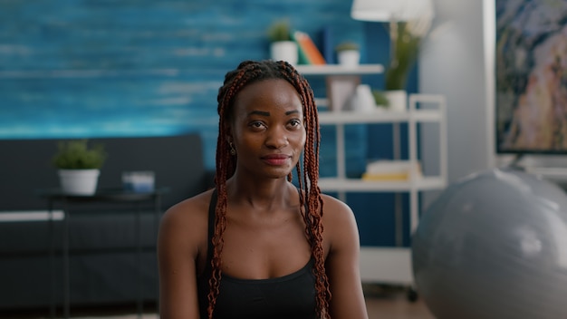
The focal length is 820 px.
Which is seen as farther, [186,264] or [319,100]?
[319,100]

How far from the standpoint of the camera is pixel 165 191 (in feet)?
11.3

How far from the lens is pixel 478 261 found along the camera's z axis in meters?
2.52

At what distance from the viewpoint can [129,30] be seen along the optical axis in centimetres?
500

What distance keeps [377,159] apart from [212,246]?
404 centimetres

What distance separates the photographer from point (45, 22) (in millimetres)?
4914

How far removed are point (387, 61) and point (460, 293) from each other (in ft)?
8.79

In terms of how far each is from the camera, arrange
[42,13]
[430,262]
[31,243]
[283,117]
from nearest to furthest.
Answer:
1. [283,117]
2. [430,262]
3. [31,243]
4. [42,13]

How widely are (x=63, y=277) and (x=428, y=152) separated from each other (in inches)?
87.4

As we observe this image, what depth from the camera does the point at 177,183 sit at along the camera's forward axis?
4.57 m

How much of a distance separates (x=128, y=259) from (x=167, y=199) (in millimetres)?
631

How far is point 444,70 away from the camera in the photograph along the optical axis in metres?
4.61

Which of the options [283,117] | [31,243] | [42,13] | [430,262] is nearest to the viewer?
[283,117]

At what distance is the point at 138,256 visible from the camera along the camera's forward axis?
152 inches

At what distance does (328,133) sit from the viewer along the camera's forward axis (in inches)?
200

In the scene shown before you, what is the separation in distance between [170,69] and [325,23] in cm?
99

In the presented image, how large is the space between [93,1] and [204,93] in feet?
2.83

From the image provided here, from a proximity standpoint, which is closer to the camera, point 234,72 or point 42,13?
point 234,72

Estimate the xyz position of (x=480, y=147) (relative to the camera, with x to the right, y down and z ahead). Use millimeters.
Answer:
(972, -60, 4066)

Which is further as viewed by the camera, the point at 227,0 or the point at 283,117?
the point at 227,0

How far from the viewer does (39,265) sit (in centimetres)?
390

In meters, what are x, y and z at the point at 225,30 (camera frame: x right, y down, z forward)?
(-0.36, -0.79, 5.02)

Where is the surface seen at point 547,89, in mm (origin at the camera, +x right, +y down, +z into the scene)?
(994, -264, 3104)
